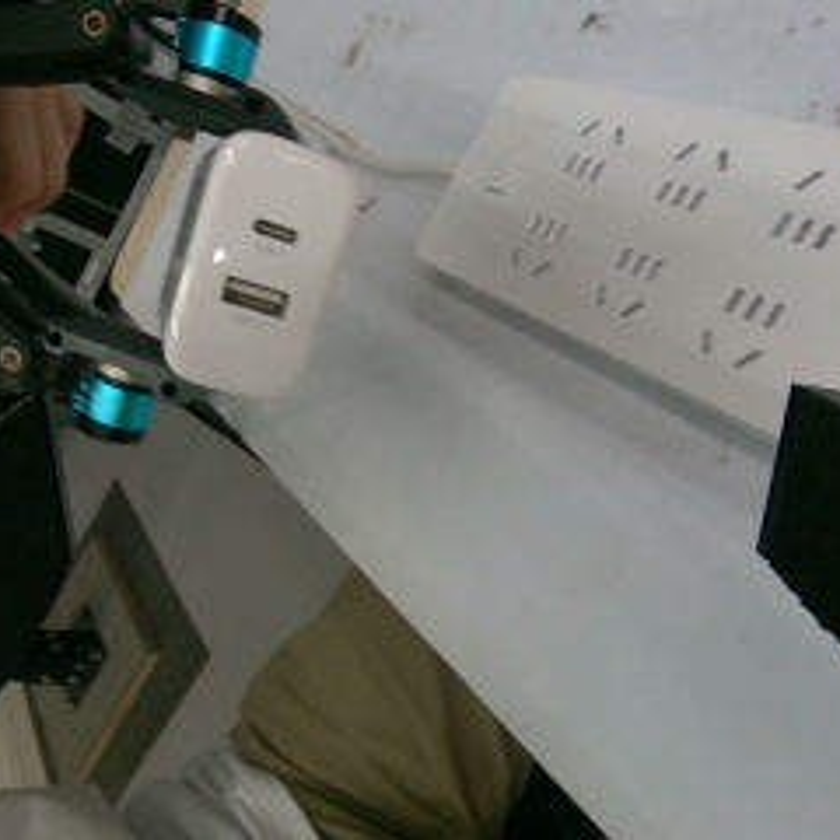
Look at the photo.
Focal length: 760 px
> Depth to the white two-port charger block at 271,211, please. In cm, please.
14.1
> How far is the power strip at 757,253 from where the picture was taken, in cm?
22.4
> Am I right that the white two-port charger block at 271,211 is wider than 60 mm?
No
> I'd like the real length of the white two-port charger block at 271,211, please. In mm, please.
47
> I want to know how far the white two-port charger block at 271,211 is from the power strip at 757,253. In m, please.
0.160
